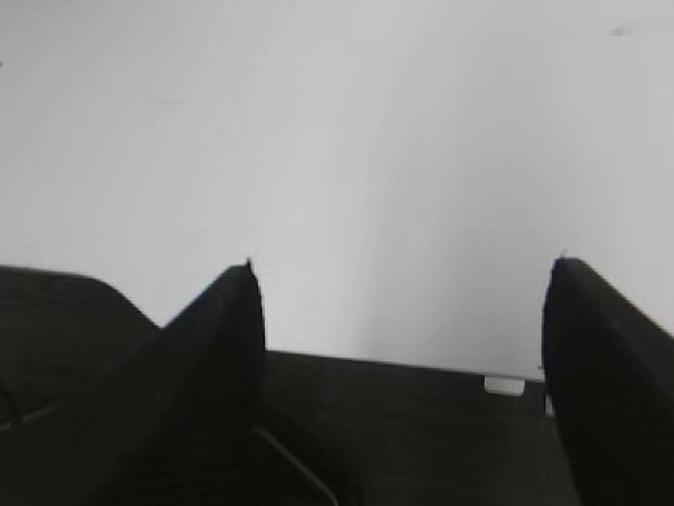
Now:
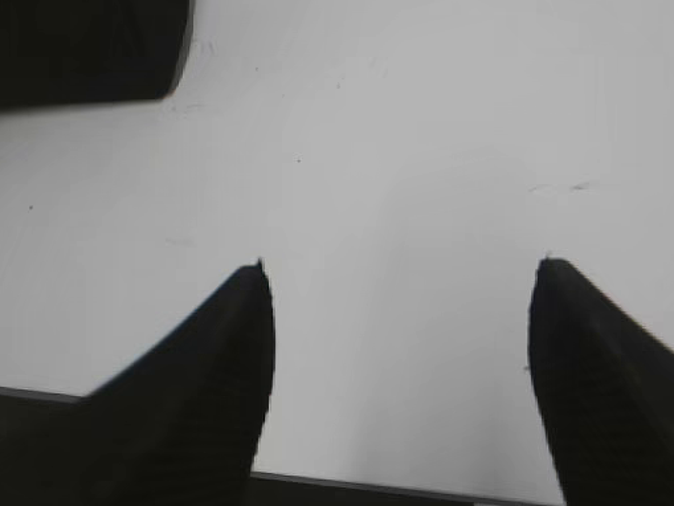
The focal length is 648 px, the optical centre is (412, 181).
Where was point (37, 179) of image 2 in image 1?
[1, 25]
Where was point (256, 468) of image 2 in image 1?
[261, 341]
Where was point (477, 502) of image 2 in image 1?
[487, 376]
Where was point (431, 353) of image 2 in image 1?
[442, 226]
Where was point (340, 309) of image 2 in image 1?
[345, 178]
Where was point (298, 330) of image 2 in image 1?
[300, 201]
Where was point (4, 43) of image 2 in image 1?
out of view
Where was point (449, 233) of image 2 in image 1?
[466, 92]
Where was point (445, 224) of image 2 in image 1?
[462, 81]
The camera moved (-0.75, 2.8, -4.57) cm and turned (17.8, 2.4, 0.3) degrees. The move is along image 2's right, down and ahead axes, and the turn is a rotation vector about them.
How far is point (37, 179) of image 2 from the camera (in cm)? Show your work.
Same point in image 1: (1, 25)
Lens distortion: small
Without the rotation = (1, 25) rotated by (-17.8, -2.4, -0.3) degrees = (-27, 230)
Disparity in x = -27 - 37 = -64 px
Pixels from centre = -27 - 412 = -439 px
Depth = (focal length * move right - pixels from centre * move ahead) / disparity = (648 * (-0.75) - (-439) * (-4.57)) / (-64) = (-486 - 2006.23) / (-64) = -2492.23 / (-64) = 38.9 cm
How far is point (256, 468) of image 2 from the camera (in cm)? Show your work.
Same point in image 1: (261, 341)
Lens distortion: small
Without the rotation = (261, 341) rotated by (-17.8, -2.4, -0.3) degrees = (210, 585)
Disparity in y = 585 - 468 = 117 px
Pixels from centre = 585 - 181 = 404 px
Depth = (focal length * move down - pixels from centre * move ahead) / disparity = (648 * 2.8 - 404 * (-4.57)) / 117 = (1814.4 - (-1846.28)) / 117 = 3660.68 / 117 = 31.3 cm
